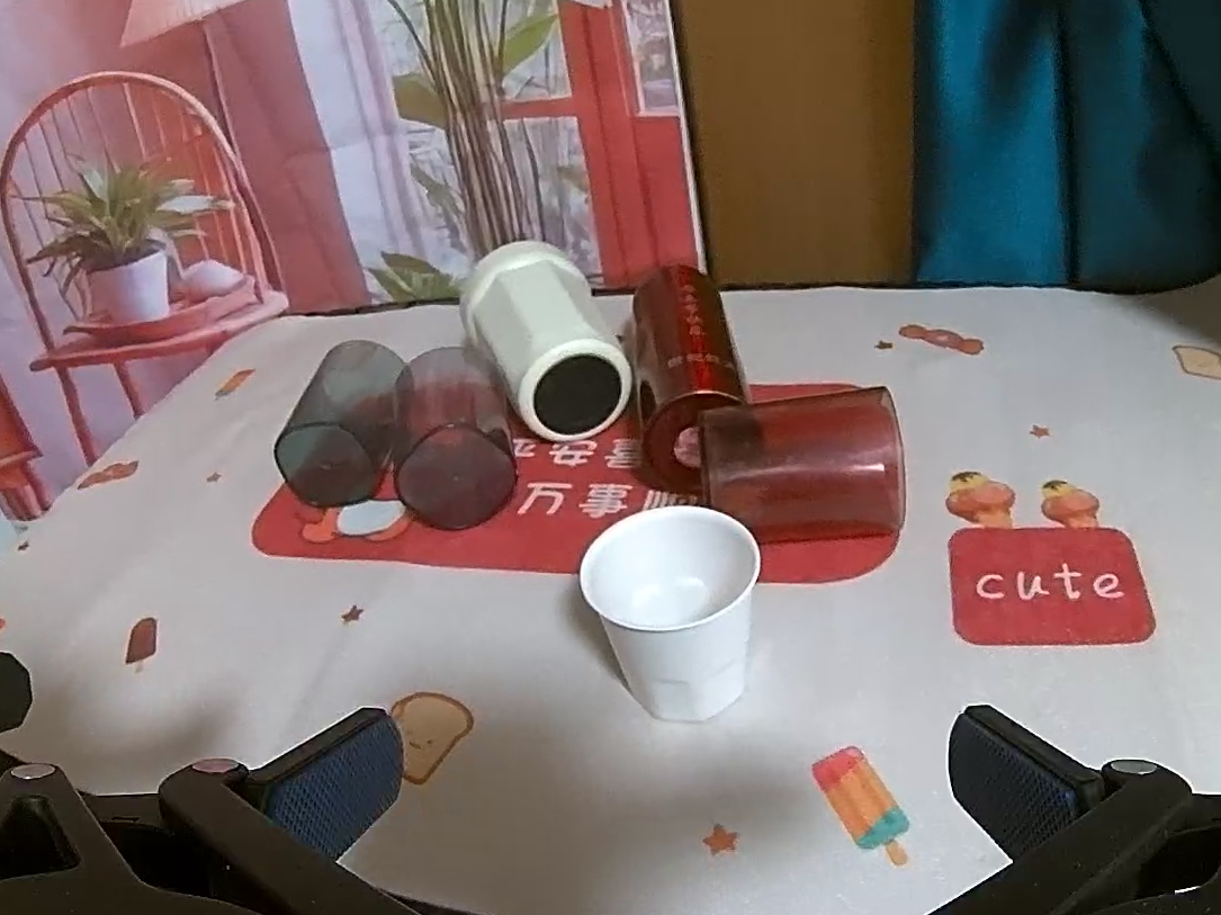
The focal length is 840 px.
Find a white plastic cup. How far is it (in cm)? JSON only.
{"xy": [669, 580], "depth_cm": 32.9}
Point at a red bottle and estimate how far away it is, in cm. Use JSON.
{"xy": [688, 371], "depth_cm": 42.5}
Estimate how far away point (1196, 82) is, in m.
0.40
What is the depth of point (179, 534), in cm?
47.1
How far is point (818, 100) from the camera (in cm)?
62.6
